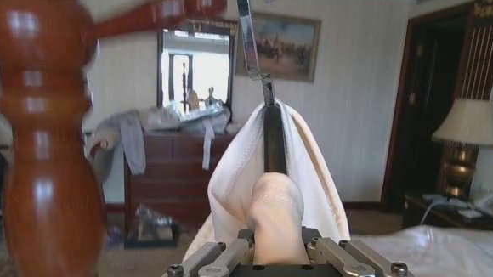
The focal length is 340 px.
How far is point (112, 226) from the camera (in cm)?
298.2
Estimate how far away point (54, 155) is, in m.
0.277
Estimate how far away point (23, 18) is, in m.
0.245
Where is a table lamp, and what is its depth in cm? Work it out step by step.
Pixel: (467, 129)
Edges: (444, 175), (489, 102)
Apparent span = √((489 - 444)² + (175 - 102)²) = 86 px
Actual span ≈ 59.1 cm
Depth = focal length · actual span / apparent span = 340 · 59.1 / 86 = 233.7 cm
